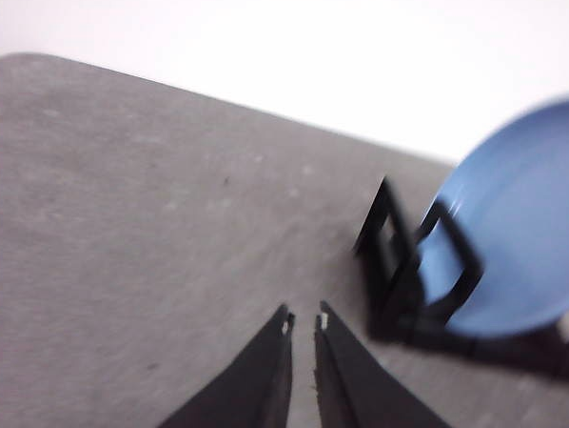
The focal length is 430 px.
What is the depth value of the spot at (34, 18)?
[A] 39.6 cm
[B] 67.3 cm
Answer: B
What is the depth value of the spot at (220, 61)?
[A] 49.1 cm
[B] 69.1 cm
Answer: B
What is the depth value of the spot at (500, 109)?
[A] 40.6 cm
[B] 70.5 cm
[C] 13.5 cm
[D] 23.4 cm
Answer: B
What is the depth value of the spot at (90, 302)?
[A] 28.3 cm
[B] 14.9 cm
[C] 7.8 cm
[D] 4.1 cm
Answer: A
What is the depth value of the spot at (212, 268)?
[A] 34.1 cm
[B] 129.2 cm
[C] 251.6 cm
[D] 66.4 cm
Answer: A
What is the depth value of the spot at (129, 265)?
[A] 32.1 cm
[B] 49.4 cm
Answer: A
